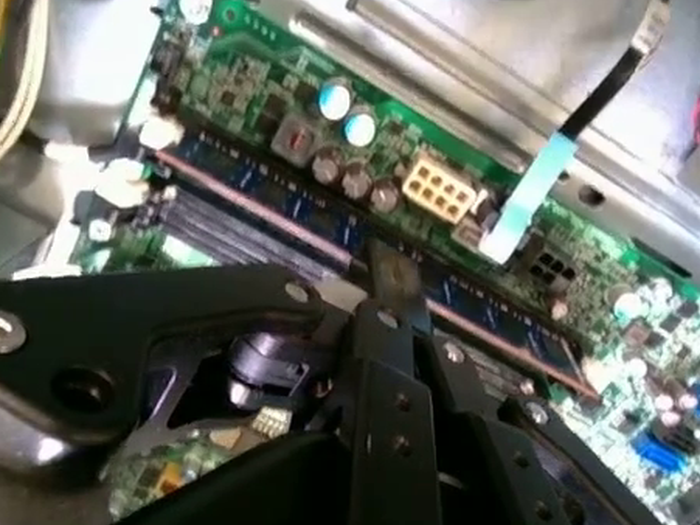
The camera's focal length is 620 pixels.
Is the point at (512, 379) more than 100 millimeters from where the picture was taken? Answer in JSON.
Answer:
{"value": true}
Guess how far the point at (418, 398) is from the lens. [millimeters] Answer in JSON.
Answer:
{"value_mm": 95}
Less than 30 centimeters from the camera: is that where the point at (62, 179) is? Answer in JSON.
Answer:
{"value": true}
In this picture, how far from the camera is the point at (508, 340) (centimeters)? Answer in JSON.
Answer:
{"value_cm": 16.9}
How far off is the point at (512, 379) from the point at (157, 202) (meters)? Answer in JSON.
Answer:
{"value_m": 0.121}
